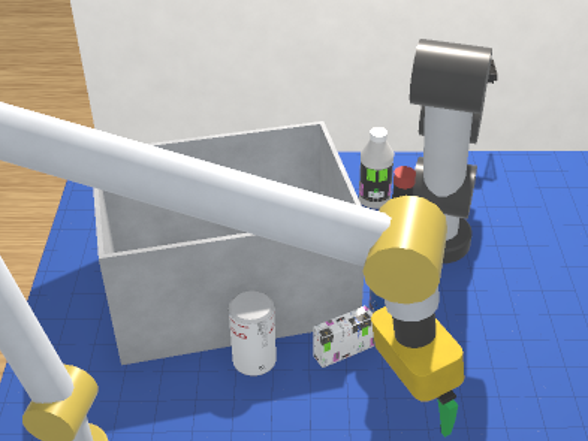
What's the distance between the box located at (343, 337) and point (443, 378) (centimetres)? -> 45
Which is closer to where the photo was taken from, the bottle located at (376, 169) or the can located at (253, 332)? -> can
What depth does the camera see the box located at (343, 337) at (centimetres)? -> 129
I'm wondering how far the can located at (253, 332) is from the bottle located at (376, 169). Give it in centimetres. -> 45
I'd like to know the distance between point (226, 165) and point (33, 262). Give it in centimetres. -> 139
